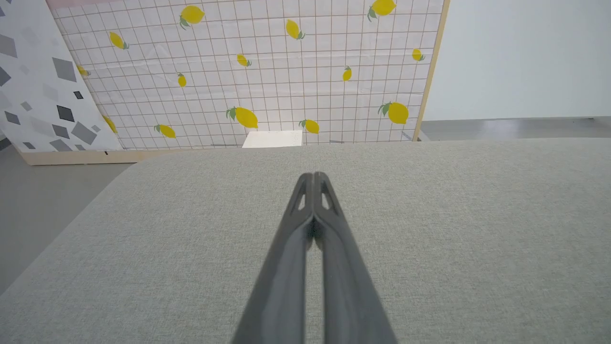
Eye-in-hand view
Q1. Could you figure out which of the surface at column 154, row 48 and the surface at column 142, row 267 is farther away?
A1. The surface at column 154, row 48

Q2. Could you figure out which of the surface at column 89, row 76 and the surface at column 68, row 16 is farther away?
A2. The surface at column 89, row 76

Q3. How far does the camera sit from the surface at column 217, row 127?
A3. Approximately 93.2 centimetres

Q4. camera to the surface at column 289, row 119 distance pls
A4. Approximately 90.8 centimetres

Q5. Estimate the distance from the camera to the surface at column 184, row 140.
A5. Approximately 96.9 centimetres

